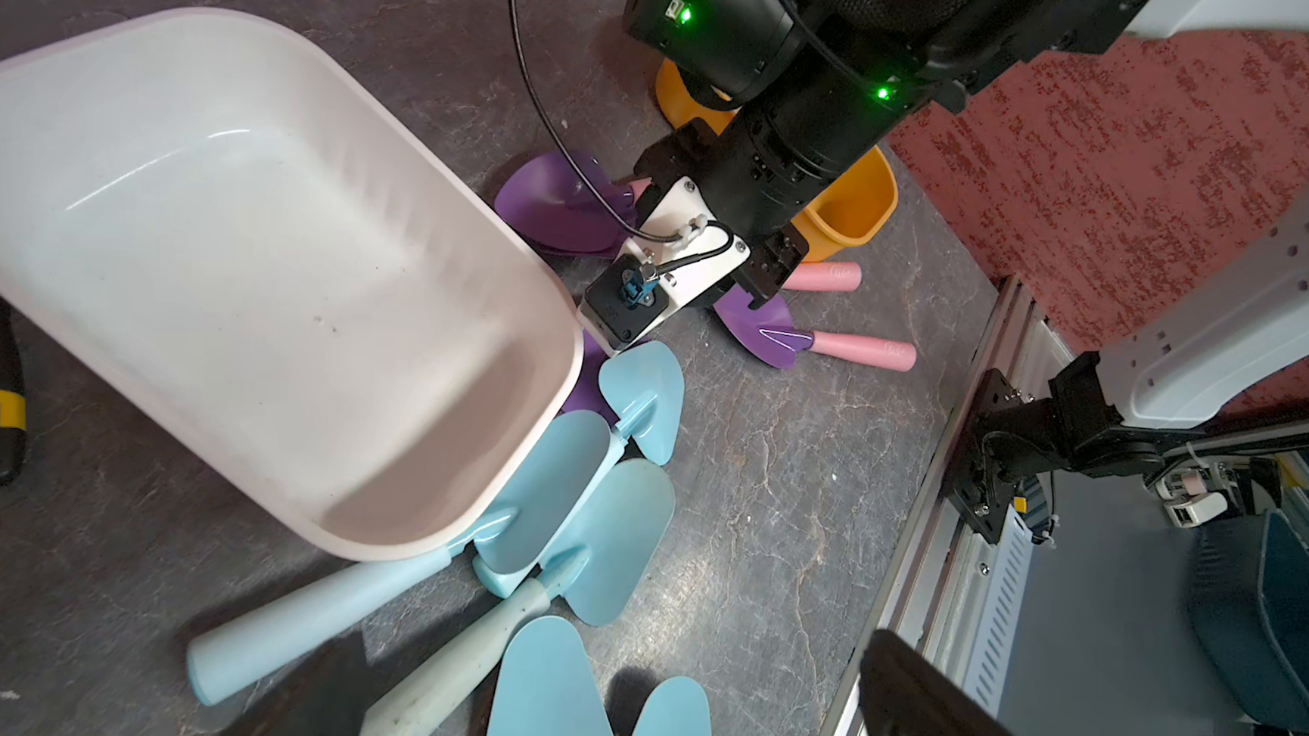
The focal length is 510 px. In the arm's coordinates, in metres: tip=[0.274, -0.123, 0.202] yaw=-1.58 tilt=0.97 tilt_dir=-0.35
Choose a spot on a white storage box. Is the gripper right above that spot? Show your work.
White storage box: at (169, 179)
Spot straight below the gripper: (439, 630)
Error right in the image ≈ -0.163 m
Error up in the image ≈ 0.200 m
Image right, in the arm's axes = (cos(yaw), sin(yaw)) = (cos(-1.58), sin(-1.58)) = (-0.009, -1.000)
Image up, in the arm's axes = (-sin(yaw), cos(yaw)) = (1.000, -0.009)
Move = error right · image right + error up · image up = -0.163 · (-0.009, -1.000) + 0.200 · (1.000, -0.009) = (0.201, 0.161) m
Target = tip + move = (0.274, -0.123) + (0.201, 0.161) = (0.475, 0.038) m
Distance to move = √(0.201² + 0.161²) = 0.258 m
Lined up (within 0.02 m)? 0.258 ≥ 0.02, so no
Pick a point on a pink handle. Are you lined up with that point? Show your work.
Pink handle: at (880, 352)
Spot straight below the gripper: (439, 630)
Error right in the image ≈ 0.350 m
Error up in the image ≈ 0.205 m
Image right, in the arm's axes = (cos(yaw), sin(yaw)) = (cos(-1.58), sin(-1.58)) = (-0.009, -1.000)
Image up, in the arm's axes = (-sin(yaw), cos(yaw)) = (1.000, -0.009)
Move = error right · image right + error up · image up = 0.350 · (-0.009, -1.000) + 0.205 · (1.000, -0.009) = (0.202, -0.352) m
Target = tip + move = (0.274, -0.123) + (0.202, -0.352) = (0.476, -0.475) m
Distance to move = √(0.202² + (-0.352)²) = 0.406 m
Lined up (within 0.02 m)? 0.406 ≥ 0.02, so no
